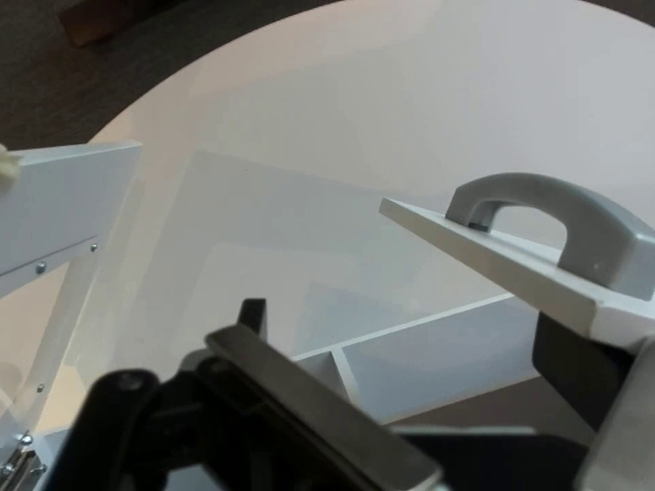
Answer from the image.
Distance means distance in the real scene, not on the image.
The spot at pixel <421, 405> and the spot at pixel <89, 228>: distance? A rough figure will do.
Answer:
306 mm
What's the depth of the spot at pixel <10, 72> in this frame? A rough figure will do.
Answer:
1090 mm
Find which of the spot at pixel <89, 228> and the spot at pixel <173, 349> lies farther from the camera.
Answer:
the spot at pixel <173, 349>
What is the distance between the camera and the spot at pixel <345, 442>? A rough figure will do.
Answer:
80 mm
